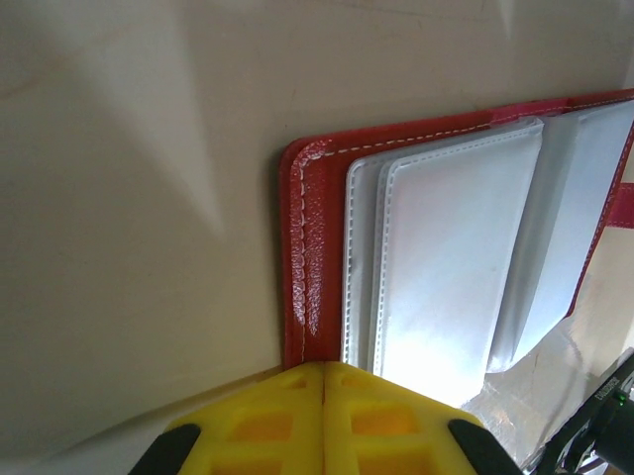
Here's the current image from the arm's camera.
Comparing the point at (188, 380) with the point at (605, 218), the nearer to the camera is the point at (188, 380).
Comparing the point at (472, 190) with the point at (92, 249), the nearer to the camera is the point at (92, 249).
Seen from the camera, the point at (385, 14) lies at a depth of 2.8 in.
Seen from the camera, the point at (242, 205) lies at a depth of 2.7 in.
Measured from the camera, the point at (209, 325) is 2.9 in away.
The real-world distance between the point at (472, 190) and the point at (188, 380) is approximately 3.0 in.
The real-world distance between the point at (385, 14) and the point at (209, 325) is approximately 2.6 in.
